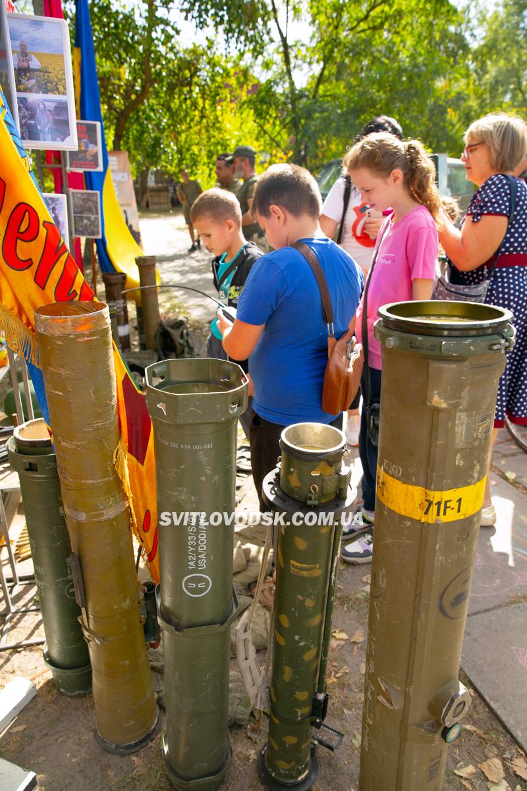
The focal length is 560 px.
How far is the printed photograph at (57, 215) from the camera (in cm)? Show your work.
Opposite edges: (43, 192), (68, 249)
Physical size: about 38.0 cm
Size in pixels = sqrt((68 - 43)^2 + (249 - 192)^2) = 62 px
Depth = focal length * physical size / size in pixels = 560 * 38.0 / 62 = 343.2 cm
